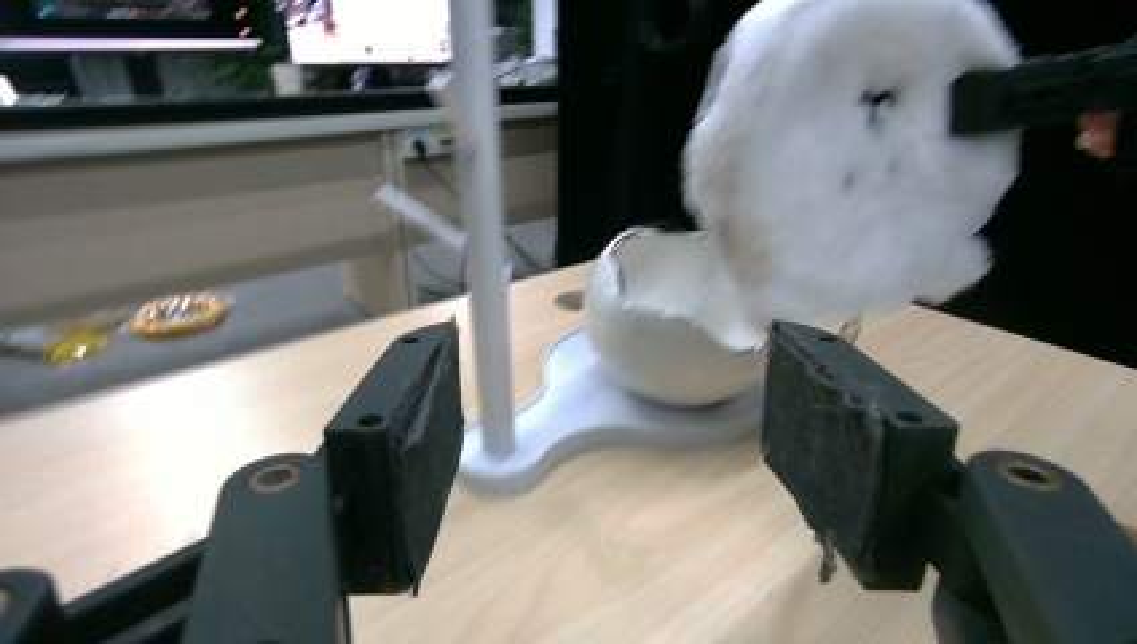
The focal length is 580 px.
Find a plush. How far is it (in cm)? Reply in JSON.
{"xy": [848, 162], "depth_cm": 20.2}
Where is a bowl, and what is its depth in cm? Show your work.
Position in the image: (661, 336)
Endpoints: (620, 235), (714, 403)
Size in the image = √((714 − 620)² + (403 − 235)²) = 193 px
Actual size ≈ 11.9 cm
Distance from the camera = focal length × actual size ÷ size in the image = 580 × 11.9 ÷ 193 = 35.8 cm
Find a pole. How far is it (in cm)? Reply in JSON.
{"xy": [478, 202], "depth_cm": 27.3}
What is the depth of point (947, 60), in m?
0.217
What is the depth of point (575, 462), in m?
0.352
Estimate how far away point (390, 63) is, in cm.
173.8
